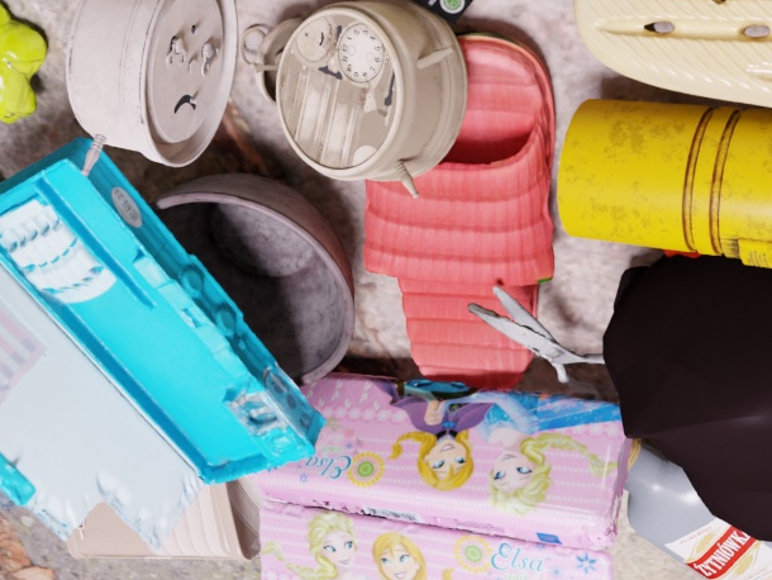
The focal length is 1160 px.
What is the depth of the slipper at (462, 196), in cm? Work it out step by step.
Opposite edges: (473, 34), (471, 386)
Real size across the line of sight ≈ 19.3 cm
Size in pixels = √((473 - 471)² + (386 - 34)²) = 352 px
Distance from the camera = focal length · real size / size in pixels = 1160 · 19.3 / 352 = 63.6 cm
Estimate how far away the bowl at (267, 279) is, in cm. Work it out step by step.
Opposite edges: (190, 180), (340, 361)
Real size across the line of sight ≈ 13.8 cm
Size in pixels = √((340 - 190)² + (361 - 180)²) = 235 px
Distance from the camera = focal length · real size / size in pixels = 1160 · 13.8 / 235 = 68.1 cm
